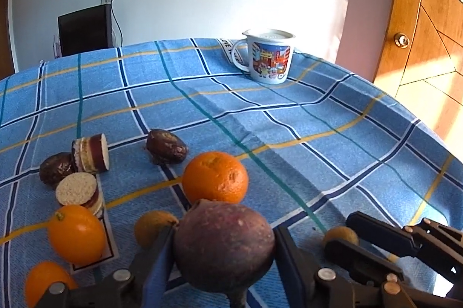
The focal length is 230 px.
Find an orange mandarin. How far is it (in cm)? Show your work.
Pixel: (215, 177)
Edges: (181, 178), (248, 176)
Size in the image = sqrt((248 - 181)^2 + (178 - 176)^2) = 67 px
Actual size: about 4.7 cm
Depth = focal length * actual size / size in the image = 230 * 4.7 / 67 = 16.1 cm
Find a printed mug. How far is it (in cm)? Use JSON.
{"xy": [269, 56], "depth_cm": 37.1}
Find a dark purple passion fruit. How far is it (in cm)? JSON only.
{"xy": [224, 246], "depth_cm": 9.0}
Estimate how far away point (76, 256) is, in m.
0.11
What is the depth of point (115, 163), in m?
0.20
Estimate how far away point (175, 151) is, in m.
0.19
